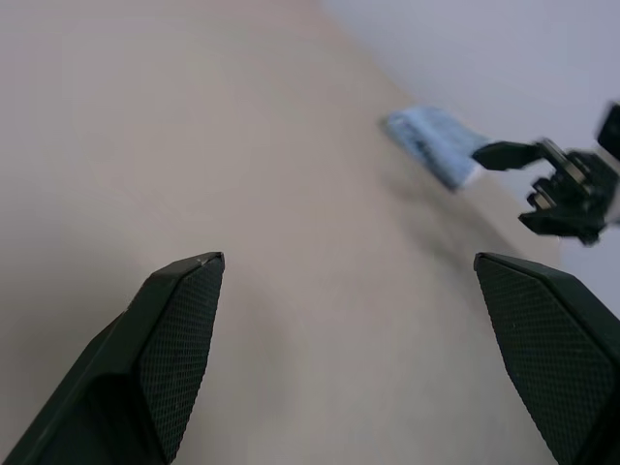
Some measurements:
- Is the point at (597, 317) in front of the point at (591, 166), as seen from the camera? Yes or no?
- Yes.
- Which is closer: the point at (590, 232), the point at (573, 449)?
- The point at (573, 449).
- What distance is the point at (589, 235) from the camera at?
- 32.9 cm.
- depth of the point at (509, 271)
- 8.6 cm.
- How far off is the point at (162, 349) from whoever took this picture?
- 6.5 cm.
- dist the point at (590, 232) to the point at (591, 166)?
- 5.8 cm.
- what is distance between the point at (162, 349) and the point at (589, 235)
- 38.1 cm.
